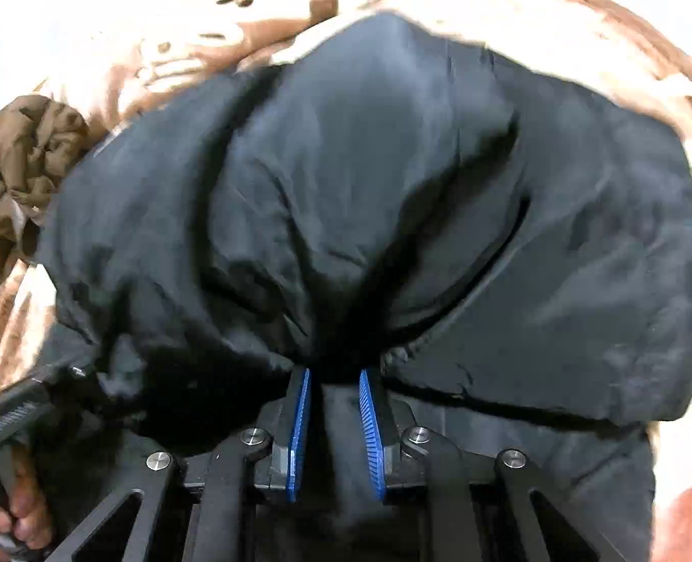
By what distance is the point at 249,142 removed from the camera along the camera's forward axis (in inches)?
4.61

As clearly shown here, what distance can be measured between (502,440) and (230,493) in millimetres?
81

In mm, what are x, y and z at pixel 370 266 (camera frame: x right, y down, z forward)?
(8, -4, 95)

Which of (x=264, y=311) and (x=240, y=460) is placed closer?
(x=240, y=460)

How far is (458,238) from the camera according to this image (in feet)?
0.31

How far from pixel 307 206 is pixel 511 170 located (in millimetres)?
74

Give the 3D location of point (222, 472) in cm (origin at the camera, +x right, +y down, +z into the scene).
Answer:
(-2.8, 4.4, 5.8)

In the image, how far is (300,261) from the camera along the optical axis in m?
0.10

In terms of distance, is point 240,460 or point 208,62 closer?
point 240,460

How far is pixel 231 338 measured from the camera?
0.354ft

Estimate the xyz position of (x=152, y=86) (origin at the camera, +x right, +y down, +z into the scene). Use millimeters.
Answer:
(-346, -365, 407)

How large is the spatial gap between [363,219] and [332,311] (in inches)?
1.22

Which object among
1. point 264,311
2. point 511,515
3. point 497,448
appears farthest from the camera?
point 264,311

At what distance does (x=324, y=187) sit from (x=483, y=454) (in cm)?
10.2

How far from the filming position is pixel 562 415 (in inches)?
2.91

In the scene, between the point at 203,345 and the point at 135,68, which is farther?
the point at 135,68

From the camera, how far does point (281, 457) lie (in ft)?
0.22

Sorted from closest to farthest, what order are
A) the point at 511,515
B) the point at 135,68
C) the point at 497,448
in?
the point at 511,515
the point at 497,448
the point at 135,68

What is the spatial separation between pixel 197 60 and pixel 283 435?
1.992 feet

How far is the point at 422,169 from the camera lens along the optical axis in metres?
0.09

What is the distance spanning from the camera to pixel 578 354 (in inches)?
3.14

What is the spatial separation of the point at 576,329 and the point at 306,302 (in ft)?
0.30

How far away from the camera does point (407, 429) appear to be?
0.08 metres
